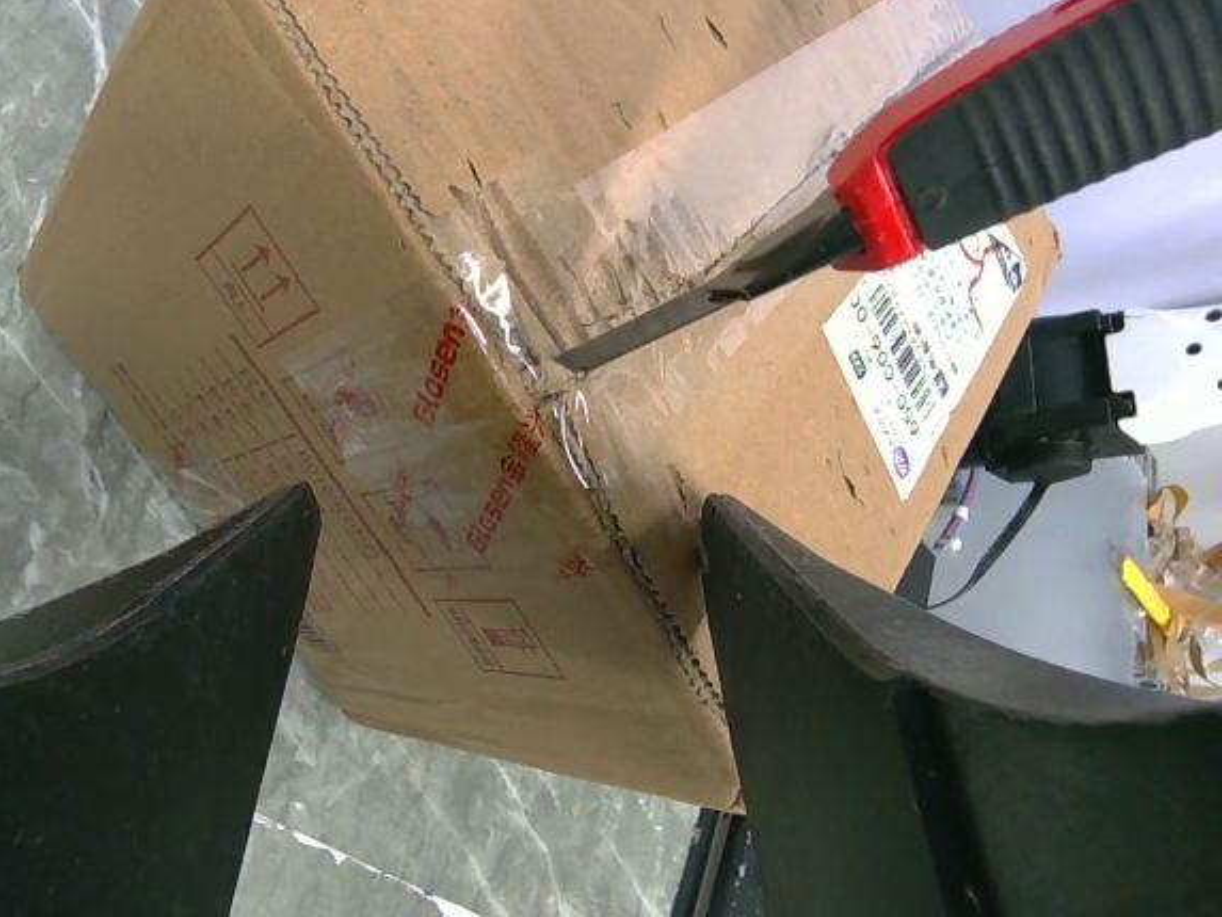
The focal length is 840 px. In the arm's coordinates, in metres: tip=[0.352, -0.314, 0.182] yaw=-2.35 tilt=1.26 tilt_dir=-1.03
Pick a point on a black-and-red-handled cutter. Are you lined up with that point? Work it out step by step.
Black-and-red-handled cutter: at (1105, 79)
Going straight down, the gripper lands at: (503, 509)
Offset right in the image ~ 0.001 m
Offset up in the image ~ 0.029 m
Image right, in the arm's axes = (cos(yaw), sin(yaw)) = (cos(-2.35), sin(-2.35)) = (-0.703, -0.711)
Image up, in the arm's axes = (-sin(yaw), cos(yaw)) = (0.711, -0.703)
Move = offset right * image right + offset up * image up = 0.001 * (-0.703, -0.711) + 0.029 * (0.711, -0.703) = (0.020, -0.021) m
Goal = tip + move = (0.352, -0.314) + (0.020, -0.021) = (0.372, -0.335) m
Length of the move = sqrt(0.020**2 + (-0.021)**2) = 0.029 m
Lined up (within 0.02 m)? 0.029 >= 0.02, so no
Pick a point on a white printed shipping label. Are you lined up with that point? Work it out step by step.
White printed shipping label: at (911, 335)
Going straight down, the gripper lands at: (503, 509)
Offset right in the image ~ 0.117 m
Offset up in the image ~ 0.057 m
Image right, in the arm's axes = (cos(yaw), sin(yaw)) = (cos(-2.35), sin(-2.35)) = (-0.703, -0.711)
Image up, in the arm's axes = (-sin(yaw), cos(yaw)) = (0.711, -0.703)
Move = offset right * image right + offset up * image up = 0.117 * (-0.703, -0.711) + 0.057 * (0.711, -0.703) = (-0.042, -0.123) m
Goal = tip + move = (0.352, -0.314) + (-0.042, -0.123) = (0.310, -0.437) m
Length of the move = sqrt((-0.042)**2 + (-0.123)**2) = 0.130 m
Lined up (within 0.02 m)? 0.130 >= 0.02, so no
